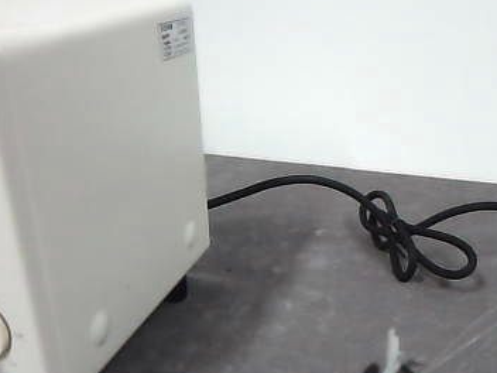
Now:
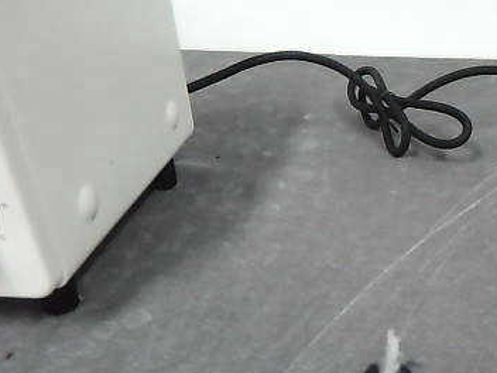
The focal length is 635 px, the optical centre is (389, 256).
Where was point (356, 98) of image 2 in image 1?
[367, 220]
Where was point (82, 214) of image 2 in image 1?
[93, 339]
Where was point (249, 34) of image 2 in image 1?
[269, 145]
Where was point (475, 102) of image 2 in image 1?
[480, 228]
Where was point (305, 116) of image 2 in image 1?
[317, 231]
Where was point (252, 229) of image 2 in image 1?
[255, 352]
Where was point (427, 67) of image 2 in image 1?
[435, 187]
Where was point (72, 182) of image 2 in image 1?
[88, 309]
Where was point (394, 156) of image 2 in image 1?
[400, 280]
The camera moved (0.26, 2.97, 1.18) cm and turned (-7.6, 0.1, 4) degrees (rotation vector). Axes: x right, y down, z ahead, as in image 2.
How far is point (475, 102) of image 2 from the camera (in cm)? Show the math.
Match in image 1: (480, 228)
Lens distortion: small
With the camera's turn undone = (480, 228) rotated by (7.6, -0.1, -4) degrees = (475, 136)
Disparity in y = 136 - 102 = 34 px
Pixels from centre = 136 - 256 = -120 px
Depth = (focal length * move down - pixels from centre * move ahead) / disparity = (635 * 2.97 - (-120) * 1.18) / 34 = (1885.95 - (-141.6)) / 34 = 2027.55 / 34 = 59.6 cm
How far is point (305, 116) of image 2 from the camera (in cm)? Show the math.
Match in image 1: (317, 231)
Lens distortion: small
With the camera's turn undone = (317, 231) rotated by (7.6, -0.1, -4) degrees = (310, 151)
Disparity in y = 151 - 116 = 35 px
Pixels from centre = 151 - 256 = -105 px
Depth = (focal length * move down - pixels from centre * move ahead) / disparity = (635 * 2.97 - (-105) * 1.18) / 35 = (1885.95 - (-123.9)) / 35 = 2009.85 / 35 = 57.4 cm
